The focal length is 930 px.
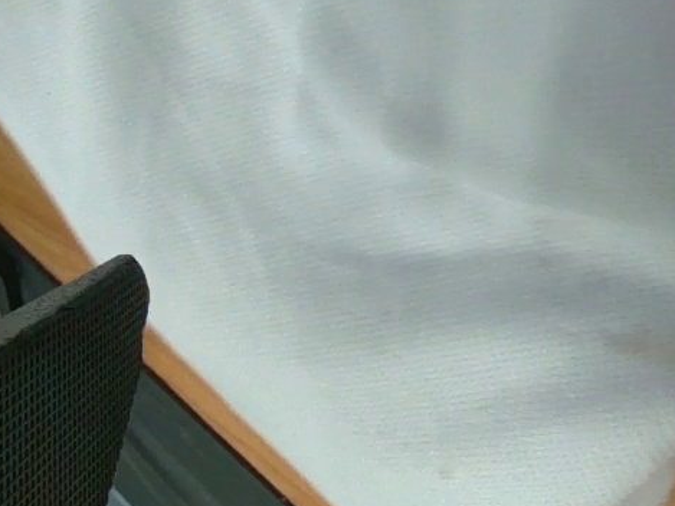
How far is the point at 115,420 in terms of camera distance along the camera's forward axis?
0.462 feet

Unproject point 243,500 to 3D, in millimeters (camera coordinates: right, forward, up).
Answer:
(-36, 389, -98)

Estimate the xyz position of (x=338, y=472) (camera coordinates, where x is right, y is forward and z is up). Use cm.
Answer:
(0.1, 21.4, -4.8)

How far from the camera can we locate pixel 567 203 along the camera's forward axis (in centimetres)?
14.9

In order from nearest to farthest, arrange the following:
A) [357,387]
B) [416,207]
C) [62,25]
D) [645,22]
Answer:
[645,22] → [416,207] → [357,387] → [62,25]

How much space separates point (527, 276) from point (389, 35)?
1.93 inches

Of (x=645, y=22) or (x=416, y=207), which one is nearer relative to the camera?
(x=645, y=22)

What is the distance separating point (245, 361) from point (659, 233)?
111 mm

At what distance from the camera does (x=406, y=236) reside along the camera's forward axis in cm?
17.9

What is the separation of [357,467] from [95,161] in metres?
0.10

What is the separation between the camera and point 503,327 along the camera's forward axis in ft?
0.56

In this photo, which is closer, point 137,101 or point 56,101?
point 137,101

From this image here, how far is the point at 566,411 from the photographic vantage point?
16.6 cm

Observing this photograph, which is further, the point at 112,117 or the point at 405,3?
the point at 112,117

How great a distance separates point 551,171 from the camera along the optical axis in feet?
0.48

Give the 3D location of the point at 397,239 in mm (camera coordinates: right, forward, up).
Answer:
(12, 181, 3)

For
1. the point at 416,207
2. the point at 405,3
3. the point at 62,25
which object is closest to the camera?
the point at 405,3

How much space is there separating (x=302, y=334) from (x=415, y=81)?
68 mm

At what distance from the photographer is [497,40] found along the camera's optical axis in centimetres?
14.0

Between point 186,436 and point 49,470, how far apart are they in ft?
0.95

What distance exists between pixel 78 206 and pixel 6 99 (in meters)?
0.04

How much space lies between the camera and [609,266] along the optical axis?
0.15 meters

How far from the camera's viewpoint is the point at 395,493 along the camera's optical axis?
203 millimetres
